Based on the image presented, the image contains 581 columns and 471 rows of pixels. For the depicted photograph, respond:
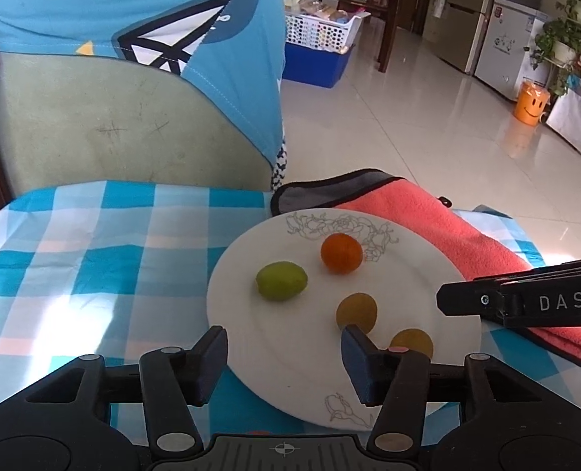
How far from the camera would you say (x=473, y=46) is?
247.0cm

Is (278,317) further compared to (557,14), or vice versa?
(557,14)

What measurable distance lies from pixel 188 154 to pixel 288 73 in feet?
4.930

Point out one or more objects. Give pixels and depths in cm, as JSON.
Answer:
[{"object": "plate", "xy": [430, 269], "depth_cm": 30.0}, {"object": "cloth", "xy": [86, 249], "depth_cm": 29.7}]

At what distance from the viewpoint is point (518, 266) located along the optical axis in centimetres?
28.7

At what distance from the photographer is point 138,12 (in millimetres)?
260

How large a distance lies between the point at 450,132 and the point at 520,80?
1239 millimetres

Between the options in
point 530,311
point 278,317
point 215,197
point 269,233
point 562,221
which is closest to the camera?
point 530,311

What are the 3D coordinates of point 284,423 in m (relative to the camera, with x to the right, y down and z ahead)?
(-0.004, 0.112, 0.202)

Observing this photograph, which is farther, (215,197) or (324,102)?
(324,102)

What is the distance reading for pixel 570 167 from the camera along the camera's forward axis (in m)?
1.545

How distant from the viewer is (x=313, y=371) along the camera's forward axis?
0.744 feet

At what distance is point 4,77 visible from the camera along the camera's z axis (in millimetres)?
267

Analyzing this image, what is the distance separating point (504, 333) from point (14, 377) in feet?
1.255

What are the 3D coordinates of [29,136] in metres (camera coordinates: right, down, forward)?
(-0.276, -0.107, 0.313)

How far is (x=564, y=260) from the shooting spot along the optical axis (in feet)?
3.071

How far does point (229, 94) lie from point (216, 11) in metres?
0.080

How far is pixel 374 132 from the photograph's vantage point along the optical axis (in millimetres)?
1358
